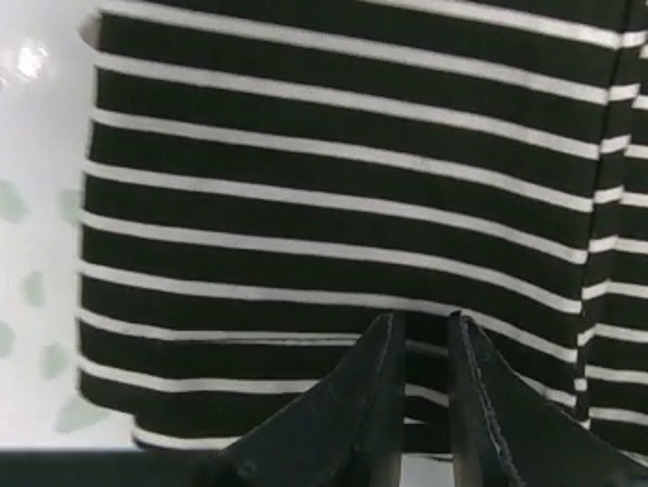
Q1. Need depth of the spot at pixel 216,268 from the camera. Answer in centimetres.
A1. The depth is 15.4 centimetres.

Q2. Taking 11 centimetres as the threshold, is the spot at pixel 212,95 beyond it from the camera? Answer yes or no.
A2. Yes.

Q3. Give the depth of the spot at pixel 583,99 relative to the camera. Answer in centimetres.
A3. It's 13.3 centimetres away.

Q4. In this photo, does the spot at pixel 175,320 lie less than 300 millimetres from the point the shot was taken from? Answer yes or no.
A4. Yes.

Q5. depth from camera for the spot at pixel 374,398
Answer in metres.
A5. Somewhere near 0.098 metres.

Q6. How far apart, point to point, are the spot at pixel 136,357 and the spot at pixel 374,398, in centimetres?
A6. Best guess: 7.8 centimetres.

